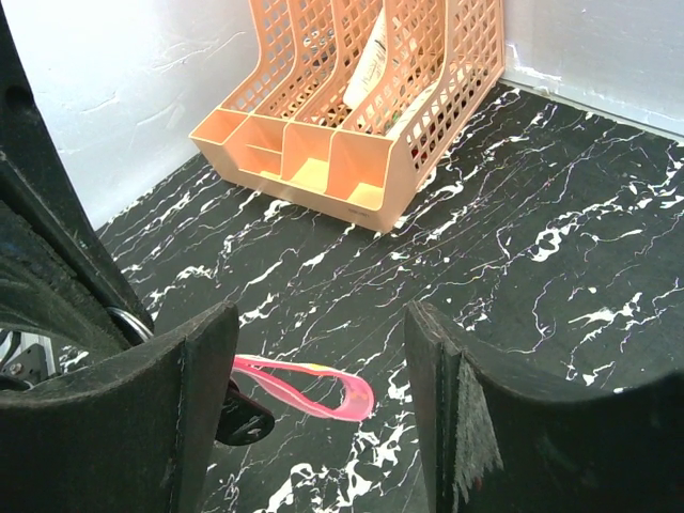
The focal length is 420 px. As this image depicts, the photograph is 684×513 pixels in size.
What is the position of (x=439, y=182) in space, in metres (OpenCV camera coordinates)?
(0.117, -0.095, 0.508)

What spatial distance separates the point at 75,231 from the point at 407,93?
527 mm

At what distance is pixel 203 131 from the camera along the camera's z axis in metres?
0.611

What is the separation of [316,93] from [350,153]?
0.359ft

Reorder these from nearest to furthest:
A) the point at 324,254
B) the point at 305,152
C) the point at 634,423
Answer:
the point at 634,423 < the point at 324,254 < the point at 305,152

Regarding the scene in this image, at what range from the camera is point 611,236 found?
0.394 meters

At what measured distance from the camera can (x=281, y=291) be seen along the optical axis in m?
0.496

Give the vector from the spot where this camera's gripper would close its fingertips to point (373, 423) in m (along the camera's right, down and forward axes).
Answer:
(0.035, 0.127, 0.220)

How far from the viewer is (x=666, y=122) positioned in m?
0.443

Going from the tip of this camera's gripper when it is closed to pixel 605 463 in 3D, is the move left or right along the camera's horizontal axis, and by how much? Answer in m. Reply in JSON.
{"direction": "right", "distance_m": 0.038}

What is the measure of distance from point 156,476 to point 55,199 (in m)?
0.084

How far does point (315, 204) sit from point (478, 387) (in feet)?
1.563

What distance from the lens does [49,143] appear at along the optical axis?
0.119 m

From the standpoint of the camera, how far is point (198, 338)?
4.09 inches

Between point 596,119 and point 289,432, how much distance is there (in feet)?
1.580

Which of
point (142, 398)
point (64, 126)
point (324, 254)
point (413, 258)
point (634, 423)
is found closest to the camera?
point (634, 423)

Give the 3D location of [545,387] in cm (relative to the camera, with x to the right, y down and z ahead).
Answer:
(3.4, 2.1, 6.9)

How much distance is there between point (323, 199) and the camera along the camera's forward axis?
513 millimetres

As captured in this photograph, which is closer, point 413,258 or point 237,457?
point 237,457

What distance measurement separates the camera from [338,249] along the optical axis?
19.76 inches

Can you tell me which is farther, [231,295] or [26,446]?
[231,295]

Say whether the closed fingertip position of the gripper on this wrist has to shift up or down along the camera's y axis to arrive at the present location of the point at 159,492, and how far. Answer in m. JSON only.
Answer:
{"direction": "down", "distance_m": 0.029}

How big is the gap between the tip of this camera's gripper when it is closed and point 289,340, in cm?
31.4

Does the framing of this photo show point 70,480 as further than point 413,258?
No

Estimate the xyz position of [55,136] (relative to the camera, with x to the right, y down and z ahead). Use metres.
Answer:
(-0.444, -0.191, 0.641)

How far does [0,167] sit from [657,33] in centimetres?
54.0

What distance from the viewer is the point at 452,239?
454 mm
